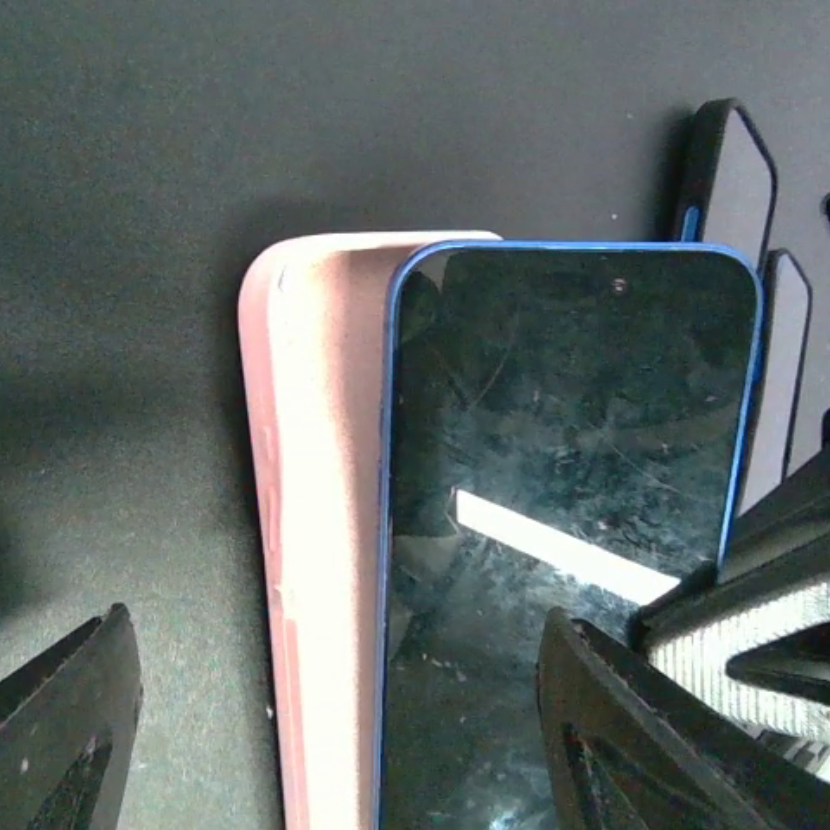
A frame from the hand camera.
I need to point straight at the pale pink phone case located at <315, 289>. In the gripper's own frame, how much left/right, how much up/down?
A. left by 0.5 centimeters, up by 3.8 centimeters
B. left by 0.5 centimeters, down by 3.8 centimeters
A
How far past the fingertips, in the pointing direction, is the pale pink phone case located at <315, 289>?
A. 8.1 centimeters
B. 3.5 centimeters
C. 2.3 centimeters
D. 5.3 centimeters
D
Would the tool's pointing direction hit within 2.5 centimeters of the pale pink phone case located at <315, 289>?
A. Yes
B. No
B
